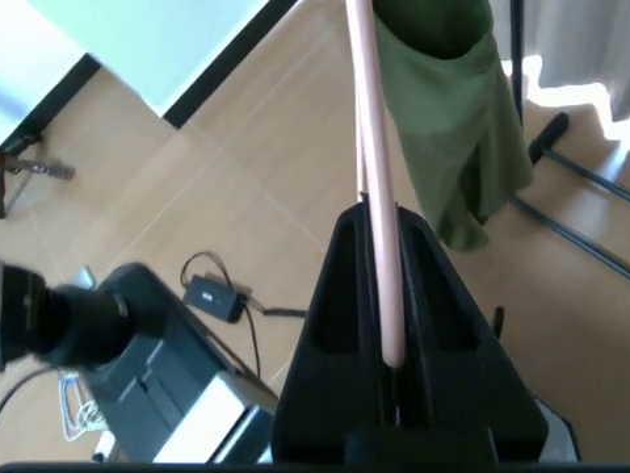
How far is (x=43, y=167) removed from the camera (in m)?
2.029

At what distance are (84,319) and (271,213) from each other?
96.7 centimetres

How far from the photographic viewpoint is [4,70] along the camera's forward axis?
83.16 inches

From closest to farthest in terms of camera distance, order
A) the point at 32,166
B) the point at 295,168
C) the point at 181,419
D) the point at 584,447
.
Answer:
the point at 181,419, the point at 584,447, the point at 295,168, the point at 32,166

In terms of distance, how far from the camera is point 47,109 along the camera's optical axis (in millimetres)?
2233

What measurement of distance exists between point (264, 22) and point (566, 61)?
3.786ft

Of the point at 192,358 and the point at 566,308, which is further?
the point at 566,308

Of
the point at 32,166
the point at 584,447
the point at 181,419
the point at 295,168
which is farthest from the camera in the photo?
the point at 32,166

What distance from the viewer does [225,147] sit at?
1593 mm

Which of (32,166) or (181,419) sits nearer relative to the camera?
(181,419)

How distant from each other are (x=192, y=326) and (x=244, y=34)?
1.517 m

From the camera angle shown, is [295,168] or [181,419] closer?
[181,419]

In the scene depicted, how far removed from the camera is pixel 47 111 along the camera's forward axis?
7.339 feet

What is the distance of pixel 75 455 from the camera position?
57.70 inches

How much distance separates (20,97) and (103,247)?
3.417 ft

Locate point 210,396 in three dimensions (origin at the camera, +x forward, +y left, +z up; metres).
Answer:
(0.427, 0.101, -0.157)

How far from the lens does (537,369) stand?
920 millimetres

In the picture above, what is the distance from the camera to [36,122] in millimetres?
2245

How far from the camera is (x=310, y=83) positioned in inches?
58.87

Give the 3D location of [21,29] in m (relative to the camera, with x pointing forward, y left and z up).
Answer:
(2.052, 1.331, 0.943)

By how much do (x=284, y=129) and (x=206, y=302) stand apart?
0.629m

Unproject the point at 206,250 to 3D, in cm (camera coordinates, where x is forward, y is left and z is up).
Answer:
(148.3, 36.1, -4.8)

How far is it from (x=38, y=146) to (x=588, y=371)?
2.486 m
